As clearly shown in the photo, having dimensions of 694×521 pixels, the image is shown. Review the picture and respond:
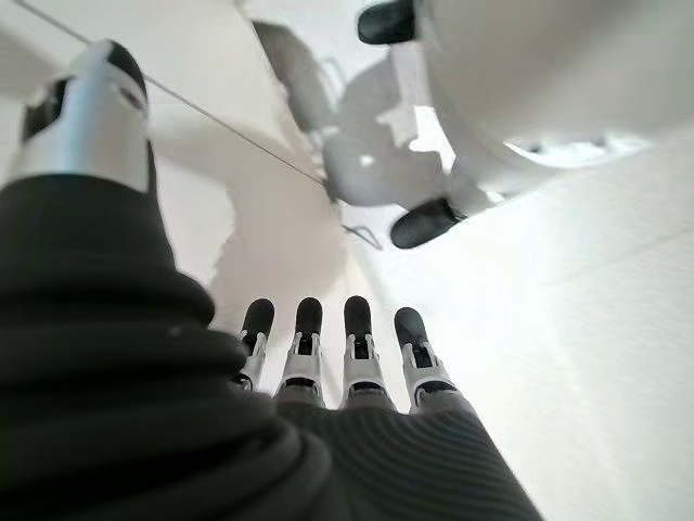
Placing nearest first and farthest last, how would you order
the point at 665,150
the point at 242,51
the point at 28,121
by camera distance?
the point at 28,121 < the point at 242,51 < the point at 665,150

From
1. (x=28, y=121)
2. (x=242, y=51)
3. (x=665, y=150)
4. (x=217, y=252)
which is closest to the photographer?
(x=28, y=121)

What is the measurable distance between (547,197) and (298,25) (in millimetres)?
516

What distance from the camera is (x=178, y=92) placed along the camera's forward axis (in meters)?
0.210

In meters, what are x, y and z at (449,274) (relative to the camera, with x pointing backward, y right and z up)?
(-0.582, 0.214, -0.057)

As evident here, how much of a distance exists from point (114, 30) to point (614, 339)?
712 mm

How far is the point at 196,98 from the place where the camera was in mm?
233

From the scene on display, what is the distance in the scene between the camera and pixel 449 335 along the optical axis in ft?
1.901

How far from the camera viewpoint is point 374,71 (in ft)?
1.978

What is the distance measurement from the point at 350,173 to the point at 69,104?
55.7cm

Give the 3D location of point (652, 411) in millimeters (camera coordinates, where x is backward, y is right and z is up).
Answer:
(-531, 499, -260)

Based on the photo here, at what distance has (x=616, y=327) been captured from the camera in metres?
0.542

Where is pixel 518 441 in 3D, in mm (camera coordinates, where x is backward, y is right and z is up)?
(-557, 310, -319)

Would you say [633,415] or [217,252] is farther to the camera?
[633,415]

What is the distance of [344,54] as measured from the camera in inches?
24.11

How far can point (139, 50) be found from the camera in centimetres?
18.8

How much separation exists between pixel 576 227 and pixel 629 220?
0.073 m

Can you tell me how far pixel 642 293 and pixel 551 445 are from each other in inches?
10.77

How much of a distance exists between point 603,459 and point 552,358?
16.3 centimetres

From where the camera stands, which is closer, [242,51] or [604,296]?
[242,51]

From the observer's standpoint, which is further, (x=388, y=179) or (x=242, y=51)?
(x=388, y=179)

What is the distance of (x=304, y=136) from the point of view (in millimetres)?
620

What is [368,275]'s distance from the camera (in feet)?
1.975
